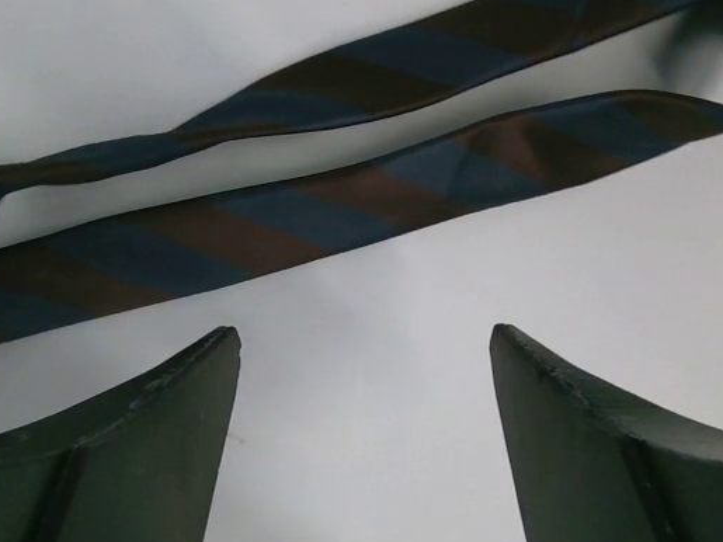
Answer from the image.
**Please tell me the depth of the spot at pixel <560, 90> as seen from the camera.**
21.1 centimetres

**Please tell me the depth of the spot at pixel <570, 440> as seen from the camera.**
9.1 centimetres

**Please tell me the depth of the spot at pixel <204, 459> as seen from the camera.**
11.8 centimetres

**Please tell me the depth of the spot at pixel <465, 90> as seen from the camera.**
20.0 centimetres

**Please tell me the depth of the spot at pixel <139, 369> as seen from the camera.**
20.7 centimetres

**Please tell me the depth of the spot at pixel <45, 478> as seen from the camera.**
6.1 centimetres

